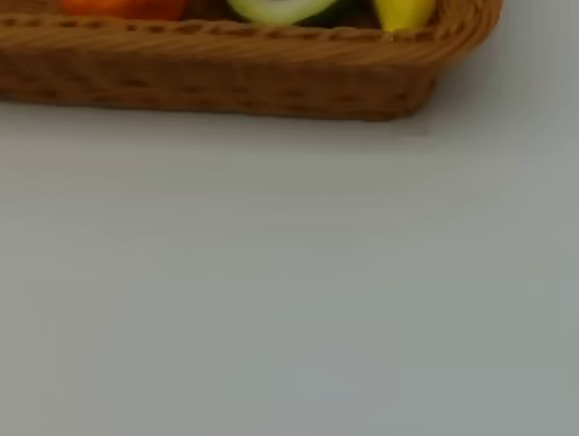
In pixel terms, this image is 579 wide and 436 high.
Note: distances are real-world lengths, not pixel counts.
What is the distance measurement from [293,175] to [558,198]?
120mm

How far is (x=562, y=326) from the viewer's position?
0.463m

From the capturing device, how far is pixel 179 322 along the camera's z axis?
476 millimetres

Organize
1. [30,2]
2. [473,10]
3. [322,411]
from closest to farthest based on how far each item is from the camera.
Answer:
[322,411] < [473,10] < [30,2]

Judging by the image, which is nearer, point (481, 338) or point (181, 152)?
point (481, 338)

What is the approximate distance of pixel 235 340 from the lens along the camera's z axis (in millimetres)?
468

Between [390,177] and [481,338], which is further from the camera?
[390,177]

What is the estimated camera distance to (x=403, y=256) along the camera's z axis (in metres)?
0.494

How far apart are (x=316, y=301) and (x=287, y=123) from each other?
0.112 meters

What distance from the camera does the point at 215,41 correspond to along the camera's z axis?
49.5cm

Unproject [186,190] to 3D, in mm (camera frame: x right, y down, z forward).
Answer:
(-46, -12, 529)

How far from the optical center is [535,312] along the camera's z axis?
1.538ft

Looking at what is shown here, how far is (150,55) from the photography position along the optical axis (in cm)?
50.0

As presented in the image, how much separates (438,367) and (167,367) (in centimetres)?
10.6

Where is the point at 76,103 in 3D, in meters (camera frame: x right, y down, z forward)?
(-0.099, -0.053, 0.564)

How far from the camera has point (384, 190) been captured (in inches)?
20.58

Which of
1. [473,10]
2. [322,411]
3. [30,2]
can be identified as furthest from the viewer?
[30,2]

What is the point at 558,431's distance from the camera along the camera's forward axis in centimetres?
42.8

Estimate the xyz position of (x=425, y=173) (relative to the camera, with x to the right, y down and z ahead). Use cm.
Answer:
(6.2, -2.0, 52.9)

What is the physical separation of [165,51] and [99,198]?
7.6 centimetres

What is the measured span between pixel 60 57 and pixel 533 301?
0.231 m

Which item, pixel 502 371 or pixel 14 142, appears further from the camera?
pixel 14 142

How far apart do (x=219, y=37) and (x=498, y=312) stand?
0.163 meters
